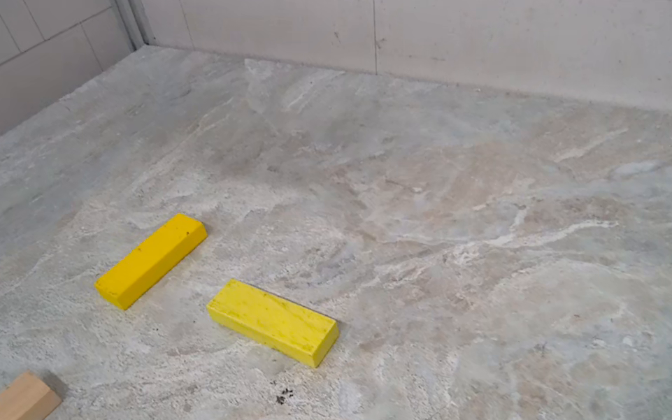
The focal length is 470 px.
Pixel (100, 31) is at a depth of 759 millimeters.
Pixel (117, 319) is at a depth of 341 millimeters.
Pixel (13, 347) is at a depth of 334 millimeters.
Pixel (101, 319) is at a depth of 344 millimeters.
Pixel (498, 312) is at a depth of 299 millimeters.
